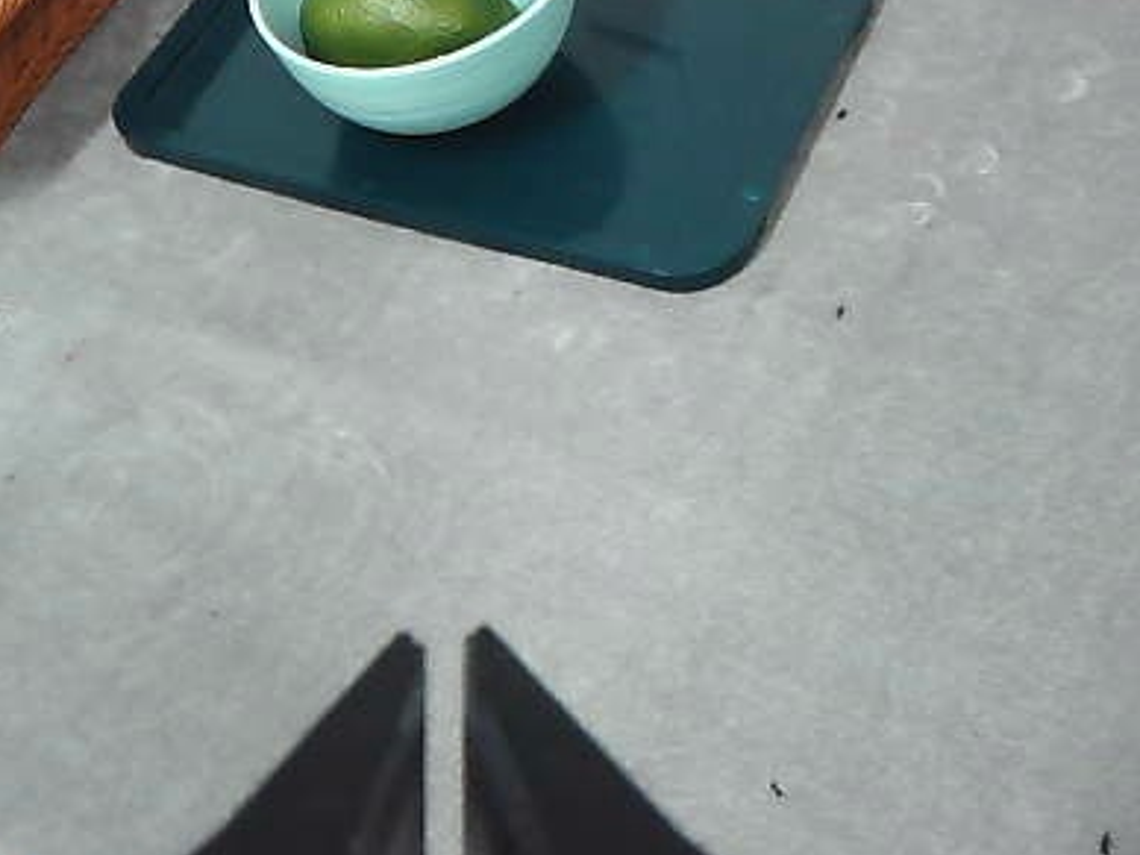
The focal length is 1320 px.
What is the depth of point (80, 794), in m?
0.37
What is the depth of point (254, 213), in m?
0.49
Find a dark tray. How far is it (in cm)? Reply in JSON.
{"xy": [639, 168], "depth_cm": 45.8}
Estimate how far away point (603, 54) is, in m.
0.50
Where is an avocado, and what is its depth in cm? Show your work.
Position in the image: (386, 7)
Edges: (301, 7), (512, 7)
Size in pixels = 512 - 301 = 211 px
Physical size ≈ 7.6 cm
Depth = focal length * physical size / size in pixels = 1320 * 7.6 / 211 = 47.5 cm
